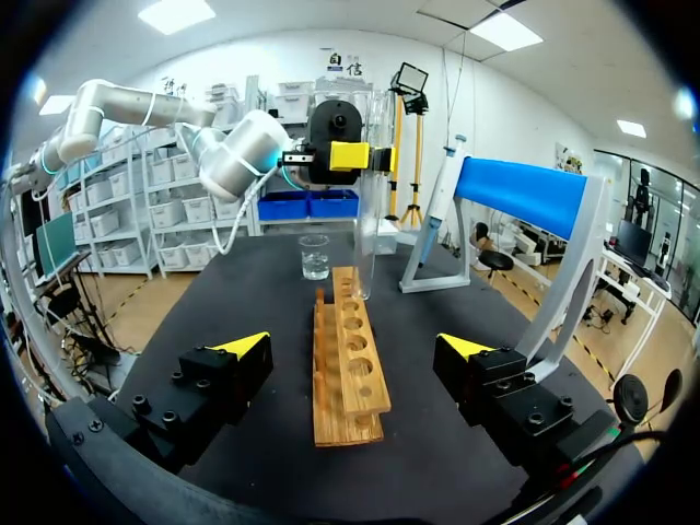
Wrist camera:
<question>Need depth of pixel (539, 289) from the camera.</question>
<answer>1.83 m</answer>
<question>Need depth of pixel (263, 212) from the camera.</question>
<answer>1.77 m</answer>
<question>What is the direct line distance between pixel (301, 66) and pixel (552, 266)?</question>
<answer>3.96 m</answer>
<question>Let me check the distance from pixel (346, 176) to pixel (263, 212).</question>
<answer>1.70 m</answer>
<question>Which lies at the greater depth: pixel (536, 328) or pixel (552, 266)?</question>
<answer>pixel (552, 266)</answer>
<question>Please determine whether pixel (346, 176) is closer to the camera than pixel (301, 66).</question>
<answer>yes</answer>
<question>Length of the straight line joining pixel (536, 328) and pixel (324, 352)?</question>
<answer>0.25 m</answer>
<question>what depth is pixel (324, 352) at</question>
<answer>0.28 m</answer>
